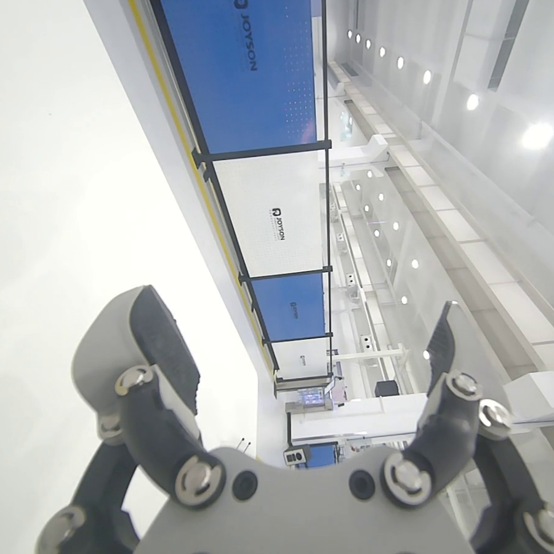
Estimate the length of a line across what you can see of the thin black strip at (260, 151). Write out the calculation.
Real size ≈ 104.8 cm
Endpoints: (194, 158), (331, 144)
Apparent size = √((331 - 194)² + (158 - 144)²) = 138 px
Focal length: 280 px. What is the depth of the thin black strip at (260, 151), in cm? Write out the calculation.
Distance = focal length · real size / apparent size = 280 · 104.8 / 138 = 212.6 cm
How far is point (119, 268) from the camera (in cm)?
32.6
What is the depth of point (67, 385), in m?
0.237
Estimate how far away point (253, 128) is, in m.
2.064
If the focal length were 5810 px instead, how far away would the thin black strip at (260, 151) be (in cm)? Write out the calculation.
Distance = focal length · real size / apparent size = 5810 · 104.8 / 138 = 4412.2 cm
